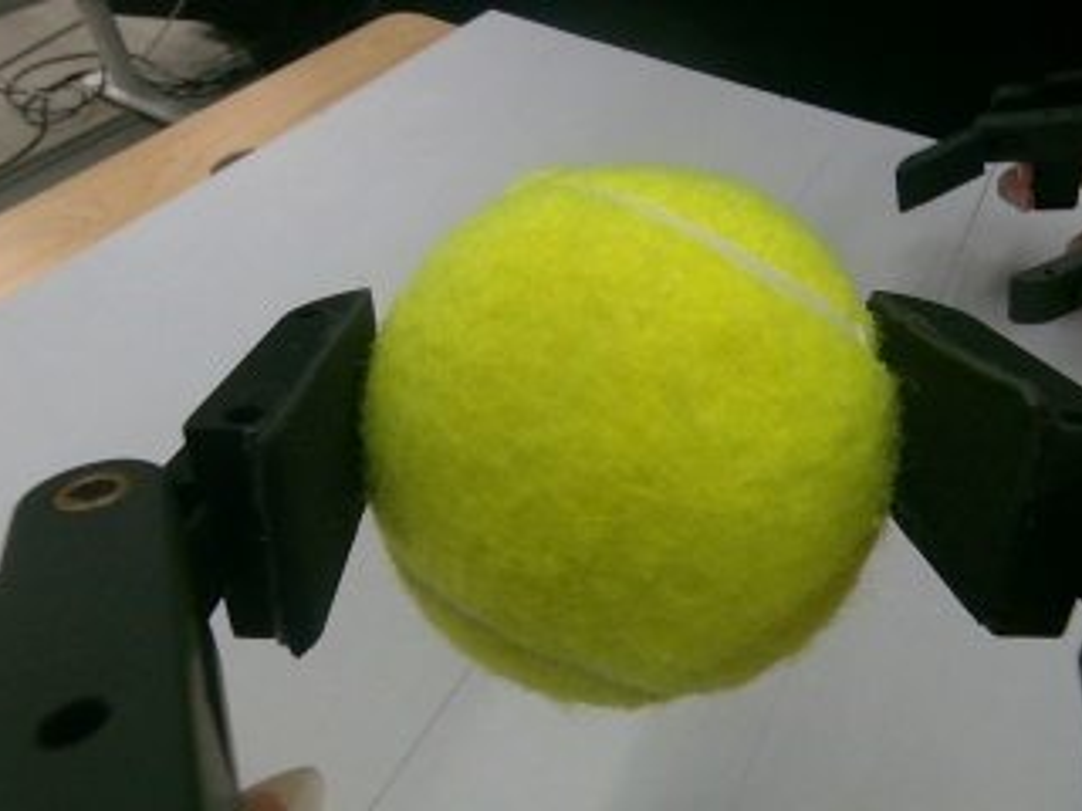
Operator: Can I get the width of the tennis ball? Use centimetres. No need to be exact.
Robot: 6
